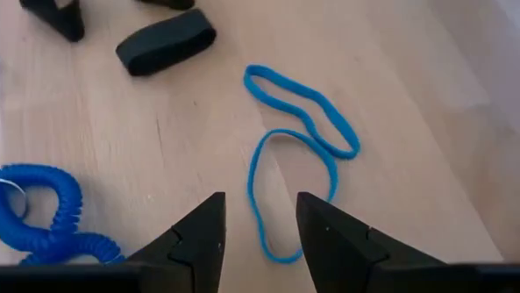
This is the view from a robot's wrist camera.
<question>How far into the scene is the black clip at (62, 17), counting from the camera in centimetres?</question>
<answer>~16.9 centimeters.</answer>
<question>What is the current distance between the fingertips and the blue coil at (57, 244) in centimetres?</question>
<answer>~9.7 centimeters.</answer>
<question>Does the black clip at (62, 17) appear on the right-hand side relative to the gripper? Write 1 for yes and 0 for no.</question>
<answer>0</answer>
<question>In this camera frame, is the black clip at (62, 17) above or below where the gripper is pointing, i.e. should it move up or down?</question>
<answer>Up.</answer>
